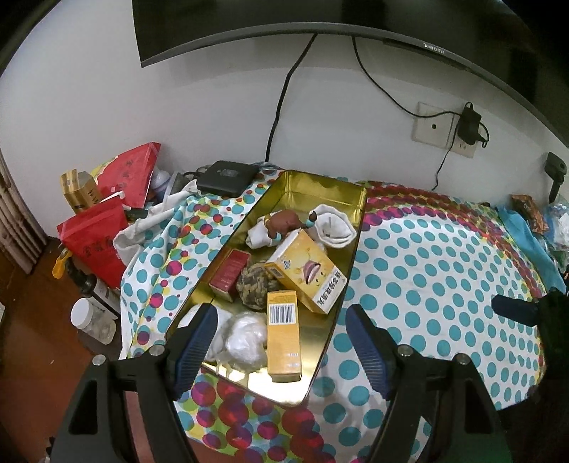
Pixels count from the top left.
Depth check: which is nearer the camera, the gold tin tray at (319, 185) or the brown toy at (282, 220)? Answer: The brown toy
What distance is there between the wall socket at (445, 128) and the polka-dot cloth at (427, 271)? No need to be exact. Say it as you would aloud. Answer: Two hundred ninety-five millimetres
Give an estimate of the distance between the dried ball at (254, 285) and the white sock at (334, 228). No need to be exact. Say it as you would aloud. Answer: One hundred twenty-four millimetres
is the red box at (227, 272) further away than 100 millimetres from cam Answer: Yes
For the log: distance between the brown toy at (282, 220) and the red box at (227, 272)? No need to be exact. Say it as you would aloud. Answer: Ninety-five millimetres
